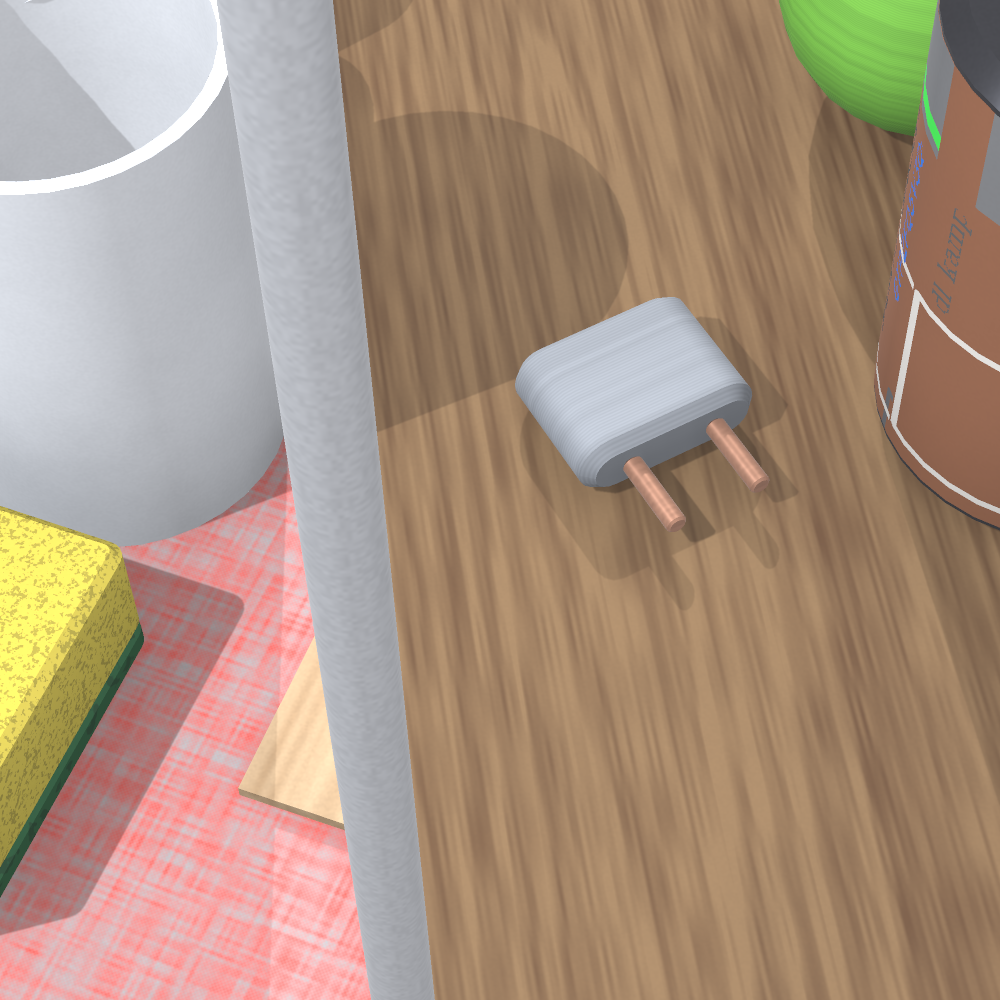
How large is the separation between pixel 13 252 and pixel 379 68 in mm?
159

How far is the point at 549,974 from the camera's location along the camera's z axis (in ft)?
1.35

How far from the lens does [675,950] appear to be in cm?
41.5

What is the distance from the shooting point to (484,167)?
1.721 ft

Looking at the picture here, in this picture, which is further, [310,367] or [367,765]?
[367,765]

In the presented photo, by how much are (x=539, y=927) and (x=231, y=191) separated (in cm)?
14.1

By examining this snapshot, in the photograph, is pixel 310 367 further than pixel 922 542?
No

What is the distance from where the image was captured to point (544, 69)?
1.778 feet

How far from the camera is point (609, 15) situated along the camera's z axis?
55.2 cm

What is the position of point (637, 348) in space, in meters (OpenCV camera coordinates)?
(0.027, -0.030, 0.476)

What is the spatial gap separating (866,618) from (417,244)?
130mm

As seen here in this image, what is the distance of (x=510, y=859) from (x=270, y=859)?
45 millimetres

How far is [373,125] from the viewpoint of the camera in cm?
53.3

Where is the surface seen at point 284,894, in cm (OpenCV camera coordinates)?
(-3.9, 7.1, 43.2)

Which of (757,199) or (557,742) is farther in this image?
(757,199)

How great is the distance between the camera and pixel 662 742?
1.442 ft

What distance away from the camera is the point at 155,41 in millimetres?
450

